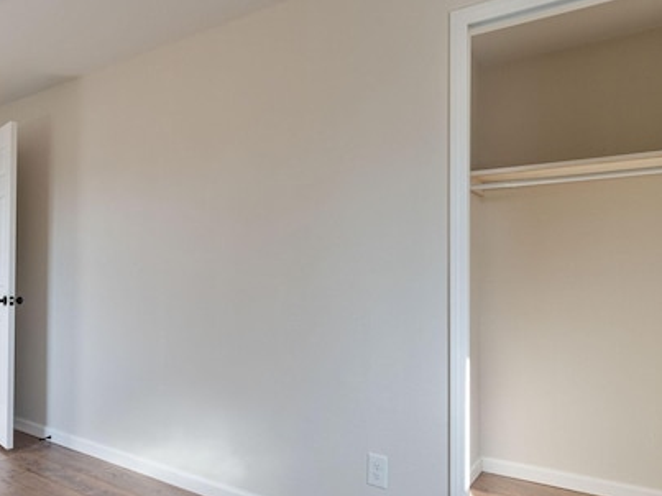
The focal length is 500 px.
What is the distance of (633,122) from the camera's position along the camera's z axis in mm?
2933

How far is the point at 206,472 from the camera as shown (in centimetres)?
259

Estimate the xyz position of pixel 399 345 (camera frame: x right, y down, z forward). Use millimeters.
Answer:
(278, 408, 2119)

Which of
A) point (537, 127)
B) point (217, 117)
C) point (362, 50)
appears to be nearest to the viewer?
point (362, 50)

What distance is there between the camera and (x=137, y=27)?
2.67 metres

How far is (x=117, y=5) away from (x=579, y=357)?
3082mm

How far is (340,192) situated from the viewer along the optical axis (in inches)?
89.7

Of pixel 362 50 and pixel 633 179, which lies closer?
pixel 362 50

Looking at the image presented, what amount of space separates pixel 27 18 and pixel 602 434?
379 centimetres

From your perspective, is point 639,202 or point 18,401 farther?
point 18,401

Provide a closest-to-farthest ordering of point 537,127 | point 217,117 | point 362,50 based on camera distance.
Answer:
1. point 362,50
2. point 217,117
3. point 537,127

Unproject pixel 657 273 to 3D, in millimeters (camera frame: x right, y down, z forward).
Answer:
(1670, 139, 2815)

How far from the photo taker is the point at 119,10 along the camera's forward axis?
2.49 meters

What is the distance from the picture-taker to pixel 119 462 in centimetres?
293

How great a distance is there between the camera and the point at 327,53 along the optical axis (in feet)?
7.69

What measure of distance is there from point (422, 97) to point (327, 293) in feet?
2.99

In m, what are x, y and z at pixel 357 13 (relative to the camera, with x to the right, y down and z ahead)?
(0.10, -1.02, 2.28)

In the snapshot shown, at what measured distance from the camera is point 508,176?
3030 mm

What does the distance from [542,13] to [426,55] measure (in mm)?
424

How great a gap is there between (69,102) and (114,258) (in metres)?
1.19

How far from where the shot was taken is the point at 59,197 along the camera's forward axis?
336cm

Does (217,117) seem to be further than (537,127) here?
No

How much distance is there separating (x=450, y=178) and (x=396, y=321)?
612 millimetres
